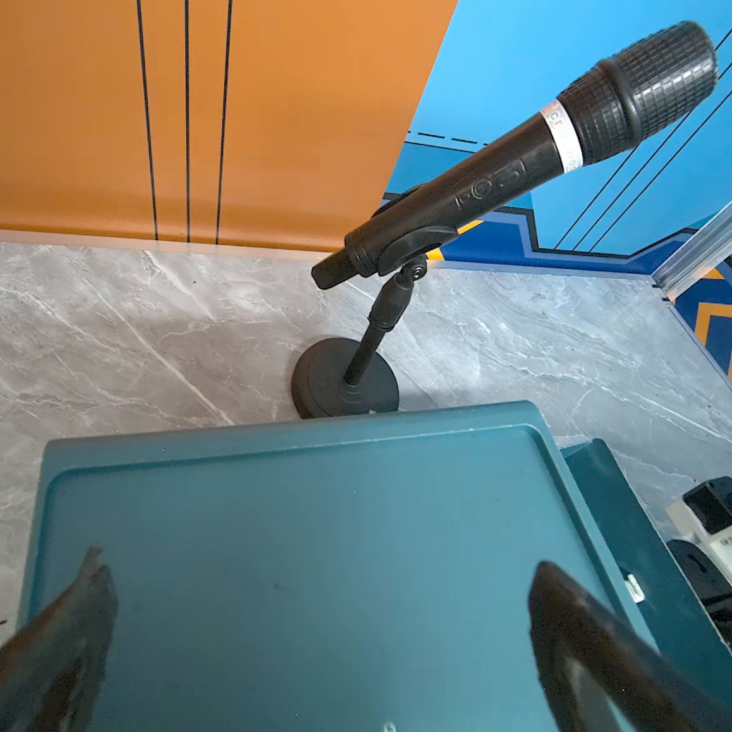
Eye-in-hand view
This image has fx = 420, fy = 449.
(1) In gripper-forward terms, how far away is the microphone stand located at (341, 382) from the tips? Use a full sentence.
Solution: Moving straight along its axis, the tool tip reaches the level of the microphone stand located at (341, 382) after 0.308 meters.
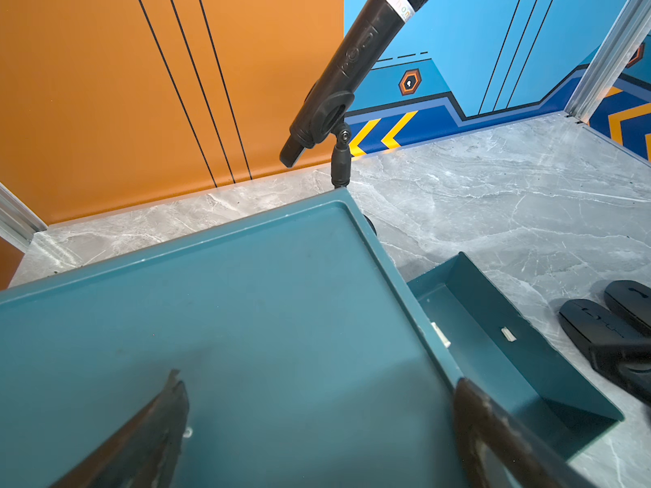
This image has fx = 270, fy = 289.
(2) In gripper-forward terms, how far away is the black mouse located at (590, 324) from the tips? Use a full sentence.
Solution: Moving straight along its axis, the tool tip reaches the level of the black mouse located at (590, 324) after 0.175 meters.
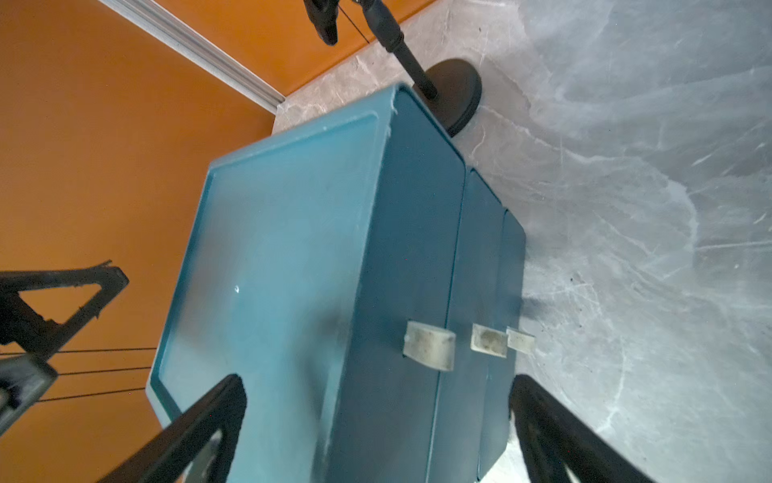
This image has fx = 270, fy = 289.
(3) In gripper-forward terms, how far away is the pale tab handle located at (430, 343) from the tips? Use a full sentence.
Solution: Moving straight along its axis, the tool tip reaches the level of the pale tab handle located at (430, 343) after 0.013 meters.
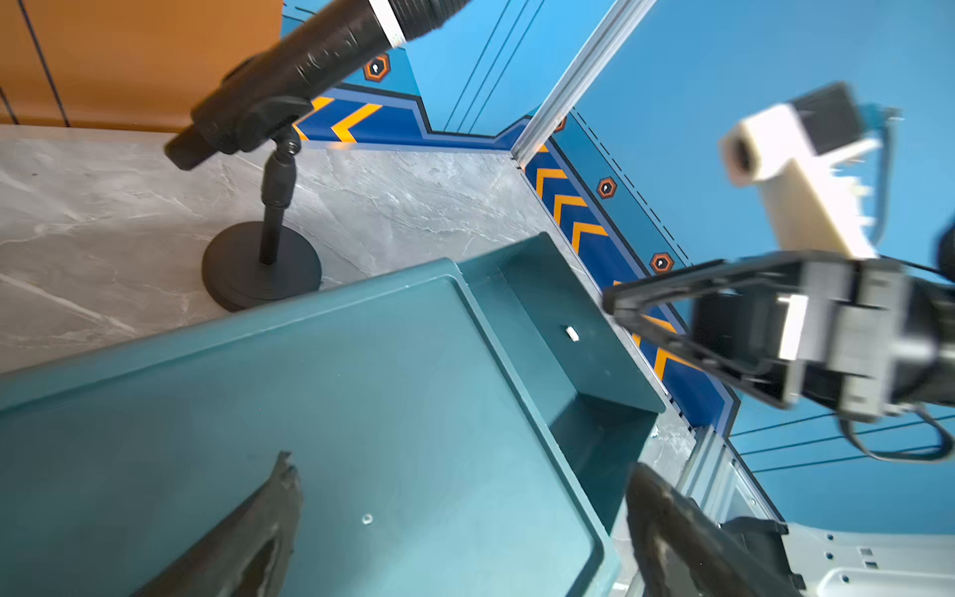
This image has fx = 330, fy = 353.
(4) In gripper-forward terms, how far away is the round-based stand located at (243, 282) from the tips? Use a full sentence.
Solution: Moving straight along its axis, the tool tip reaches the level of the round-based stand located at (243, 282) after 0.249 meters.
